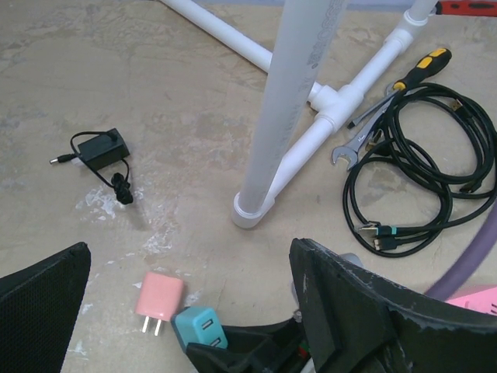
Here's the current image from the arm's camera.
Q: If this photo were rotated 180 degrees, which side of the teal charger plug would the black adapter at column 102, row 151 be on: right or left?
A: right
Q: From the camera's view, which side of the gripper, right or left, is opposite the side the black adapter is on?
A: right
